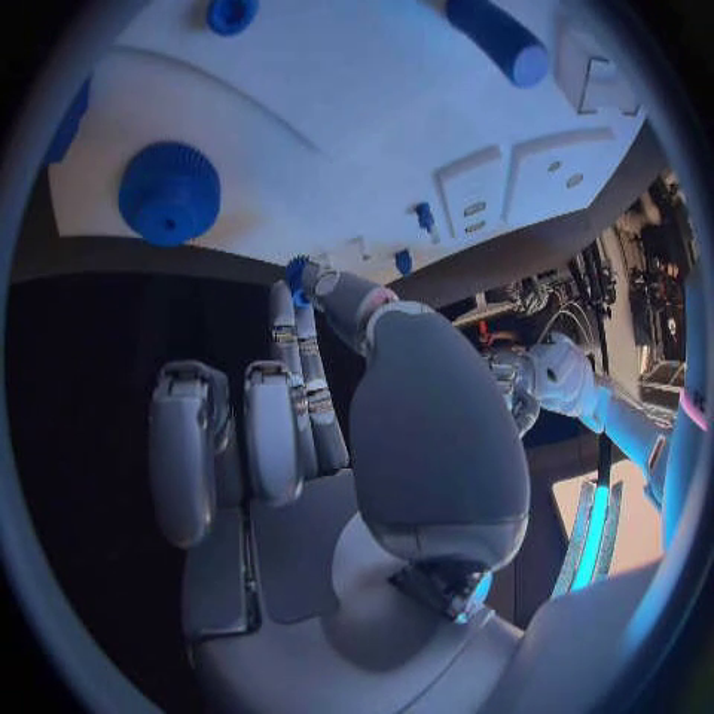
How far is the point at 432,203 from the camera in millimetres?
151

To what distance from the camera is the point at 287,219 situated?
0.136 m

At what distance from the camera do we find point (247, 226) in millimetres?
129

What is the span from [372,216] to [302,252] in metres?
0.073

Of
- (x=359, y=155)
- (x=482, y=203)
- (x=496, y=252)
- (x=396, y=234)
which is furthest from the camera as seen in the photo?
(x=496, y=252)

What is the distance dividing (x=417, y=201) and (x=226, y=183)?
5.72 inches

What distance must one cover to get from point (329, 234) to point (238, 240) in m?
0.080

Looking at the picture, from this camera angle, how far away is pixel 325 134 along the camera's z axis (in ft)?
0.260

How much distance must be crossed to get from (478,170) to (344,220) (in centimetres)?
11.3

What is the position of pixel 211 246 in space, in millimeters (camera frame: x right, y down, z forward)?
(-114, -73, 131)

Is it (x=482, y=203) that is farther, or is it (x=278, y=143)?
(x=482, y=203)

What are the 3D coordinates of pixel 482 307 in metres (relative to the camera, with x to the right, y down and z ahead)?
(1.021, -0.314, 1.346)

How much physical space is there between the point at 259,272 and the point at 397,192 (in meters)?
0.163

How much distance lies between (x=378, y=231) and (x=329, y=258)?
0.185ft

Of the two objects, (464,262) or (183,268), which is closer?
(183,268)

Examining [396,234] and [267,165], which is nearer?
[267,165]

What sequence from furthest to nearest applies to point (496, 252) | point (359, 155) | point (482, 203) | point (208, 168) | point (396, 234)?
point (496, 252), point (396, 234), point (482, 203), point (359, 155), point (208, 168)

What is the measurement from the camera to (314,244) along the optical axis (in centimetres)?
17.9

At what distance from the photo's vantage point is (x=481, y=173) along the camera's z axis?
108mm

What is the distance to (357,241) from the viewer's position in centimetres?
19.2

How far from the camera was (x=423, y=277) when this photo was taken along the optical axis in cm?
33.7

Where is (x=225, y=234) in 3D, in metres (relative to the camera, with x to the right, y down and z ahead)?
(-0.097, -0.076, 0.126)

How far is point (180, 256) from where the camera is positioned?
0.443 feet
